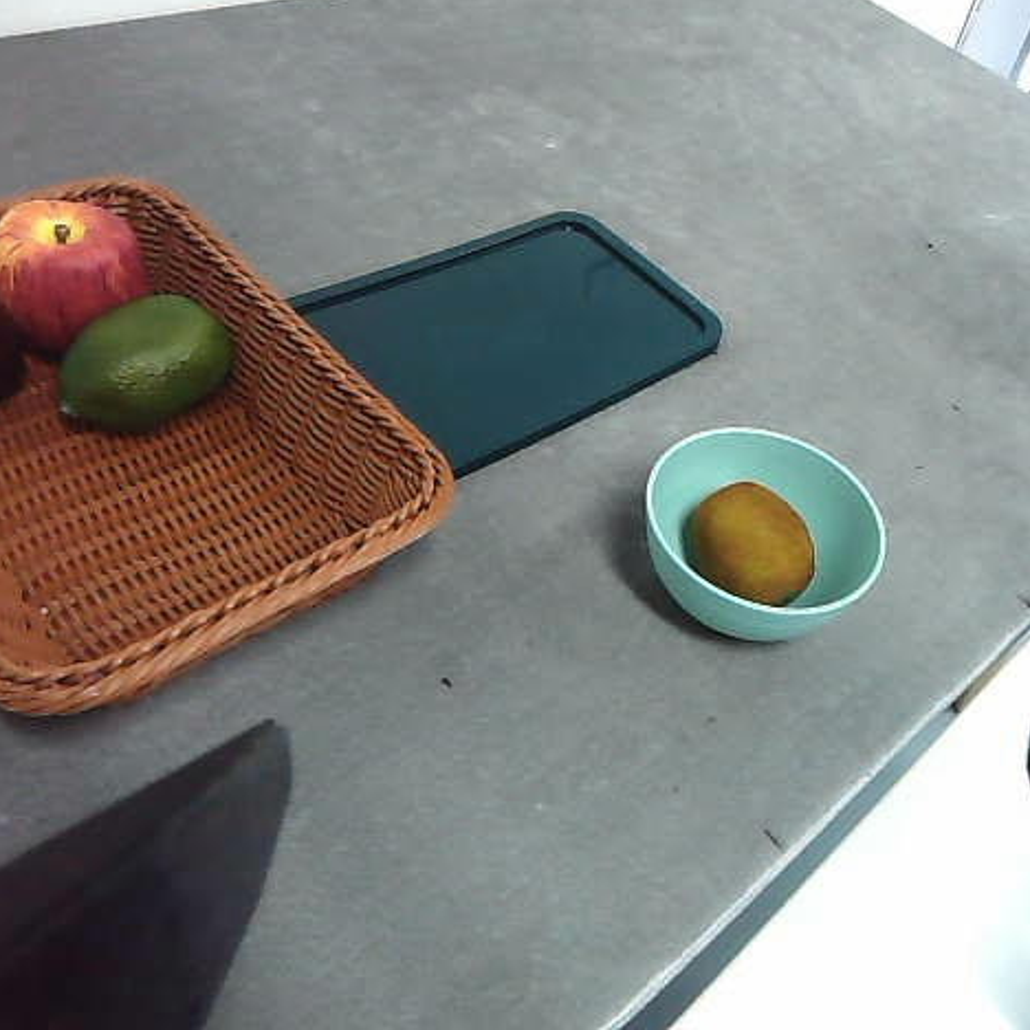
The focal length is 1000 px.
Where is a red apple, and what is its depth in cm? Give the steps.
Location: (64, 267)
Edges: (1, 304), (124, 220)
Span in the image = √((124 − 1)² + (304 − 220)²) = 149 px
True span ≈ 6.8 cm
Distance from the camera = focal length × true span / span in the image = 1000 × 6.8 / 149 = 45.6 cm
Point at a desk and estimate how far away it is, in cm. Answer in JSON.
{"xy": [868, 238], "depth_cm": 78.7}
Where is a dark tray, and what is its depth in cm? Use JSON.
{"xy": [505, 329], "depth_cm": 61.5}
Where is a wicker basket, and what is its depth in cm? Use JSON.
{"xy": [210, 546], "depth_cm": 45.5}
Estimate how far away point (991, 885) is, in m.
0.433
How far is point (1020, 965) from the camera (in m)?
0.411
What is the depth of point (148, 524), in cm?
45.6
